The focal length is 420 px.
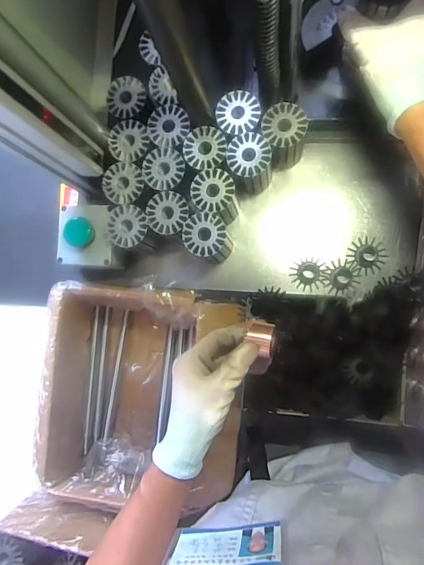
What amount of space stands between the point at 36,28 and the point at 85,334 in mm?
407

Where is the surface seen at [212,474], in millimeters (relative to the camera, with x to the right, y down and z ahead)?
(1, 262, 575)

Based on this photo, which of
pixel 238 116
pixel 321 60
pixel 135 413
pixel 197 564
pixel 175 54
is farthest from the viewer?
pixel 135 413

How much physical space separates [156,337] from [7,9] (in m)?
0.47

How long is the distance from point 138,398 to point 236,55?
1.755ft

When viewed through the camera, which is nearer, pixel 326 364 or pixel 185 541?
pixel 185 541

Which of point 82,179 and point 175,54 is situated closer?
point 175,54

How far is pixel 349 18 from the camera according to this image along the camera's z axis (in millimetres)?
414

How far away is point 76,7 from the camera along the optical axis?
56.1cm

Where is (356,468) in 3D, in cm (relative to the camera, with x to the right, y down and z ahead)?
(18.2, 23.5, 53.2)

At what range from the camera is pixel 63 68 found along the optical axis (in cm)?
55.4

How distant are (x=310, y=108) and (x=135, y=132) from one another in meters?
0.22

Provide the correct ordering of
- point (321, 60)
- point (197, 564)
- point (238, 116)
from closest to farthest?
point (197, 564) → point (238, 116) → point (321, 60)

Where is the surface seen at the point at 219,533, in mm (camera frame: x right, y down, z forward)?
(7, 214, 360)

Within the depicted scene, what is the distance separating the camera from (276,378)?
572 mm

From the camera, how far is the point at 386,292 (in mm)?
525

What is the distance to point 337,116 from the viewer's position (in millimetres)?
548

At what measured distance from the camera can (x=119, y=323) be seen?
693 mm

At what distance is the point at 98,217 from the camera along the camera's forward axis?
1.790ft

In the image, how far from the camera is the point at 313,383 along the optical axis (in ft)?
1.84

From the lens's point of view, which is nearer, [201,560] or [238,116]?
[201,560]

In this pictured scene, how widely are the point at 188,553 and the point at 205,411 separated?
0.383 ft

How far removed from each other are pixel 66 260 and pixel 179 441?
10.86 inches
